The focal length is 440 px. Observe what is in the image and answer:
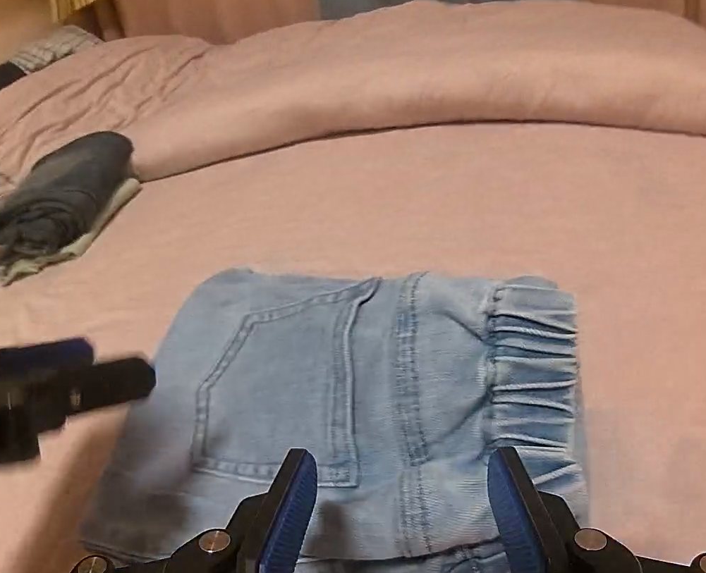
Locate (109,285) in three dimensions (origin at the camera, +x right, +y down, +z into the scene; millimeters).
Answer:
(-257, -9, 409)

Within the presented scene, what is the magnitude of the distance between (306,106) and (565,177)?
31.2cm

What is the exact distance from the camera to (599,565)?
5.6 cm

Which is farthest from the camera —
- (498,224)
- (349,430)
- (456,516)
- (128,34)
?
(128,34)

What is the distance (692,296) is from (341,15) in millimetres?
1241

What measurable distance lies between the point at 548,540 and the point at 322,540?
0.085 metres

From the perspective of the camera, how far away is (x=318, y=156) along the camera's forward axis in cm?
49.9

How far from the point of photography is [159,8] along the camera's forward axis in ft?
3.779

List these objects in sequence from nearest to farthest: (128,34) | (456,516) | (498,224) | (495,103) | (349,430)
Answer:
(456,516), (349,430), (498,224), (495,103), (128,34)

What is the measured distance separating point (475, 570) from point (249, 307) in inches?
6.77

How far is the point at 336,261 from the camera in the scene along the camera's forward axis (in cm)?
32.9

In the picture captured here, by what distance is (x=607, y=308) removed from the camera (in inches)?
8.78

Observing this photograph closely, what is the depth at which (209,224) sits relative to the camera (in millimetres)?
441

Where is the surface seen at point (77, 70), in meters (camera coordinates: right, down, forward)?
(-0.705, -0.563, 0.840)

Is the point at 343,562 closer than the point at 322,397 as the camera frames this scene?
Yes

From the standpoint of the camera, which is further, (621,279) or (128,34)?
(128,34)

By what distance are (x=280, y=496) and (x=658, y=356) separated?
203mm

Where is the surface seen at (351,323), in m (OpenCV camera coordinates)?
(-0.001, 0.016, 0.190)

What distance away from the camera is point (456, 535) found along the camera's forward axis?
113mm

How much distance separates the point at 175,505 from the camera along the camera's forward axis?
162 mm

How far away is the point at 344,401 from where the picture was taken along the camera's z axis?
0.167m

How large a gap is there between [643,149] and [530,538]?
45.1 cm

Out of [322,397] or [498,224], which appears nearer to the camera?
[322,397]
